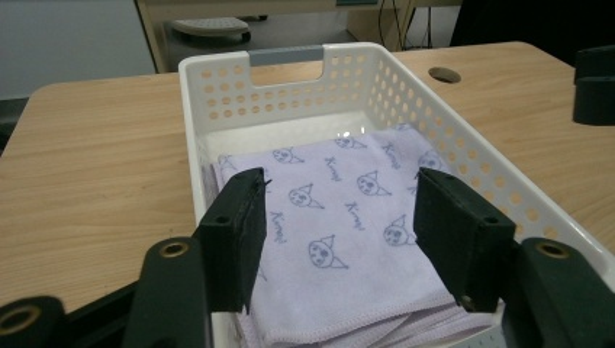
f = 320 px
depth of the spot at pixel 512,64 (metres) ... 0.52
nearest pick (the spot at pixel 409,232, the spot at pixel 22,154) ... spot at pixel 409,232
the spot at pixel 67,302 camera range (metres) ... 0.21
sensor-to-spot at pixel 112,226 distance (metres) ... 0.26
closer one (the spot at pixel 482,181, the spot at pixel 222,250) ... spot at pixel 222,250
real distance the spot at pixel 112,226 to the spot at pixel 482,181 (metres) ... 0.30
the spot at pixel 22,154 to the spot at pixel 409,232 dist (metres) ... 0.37
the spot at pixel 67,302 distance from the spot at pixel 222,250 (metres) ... 0.21
